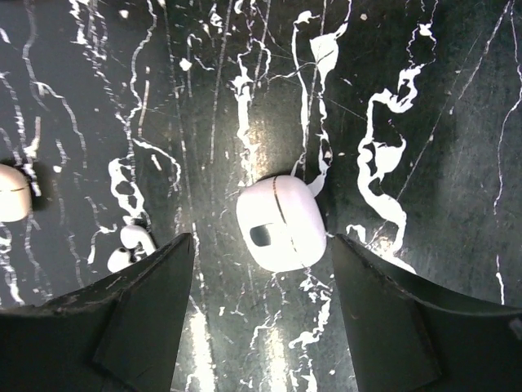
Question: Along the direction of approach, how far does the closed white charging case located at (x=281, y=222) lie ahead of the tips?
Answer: 1.8 centimetres.

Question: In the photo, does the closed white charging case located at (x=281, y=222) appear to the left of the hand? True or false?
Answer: False.

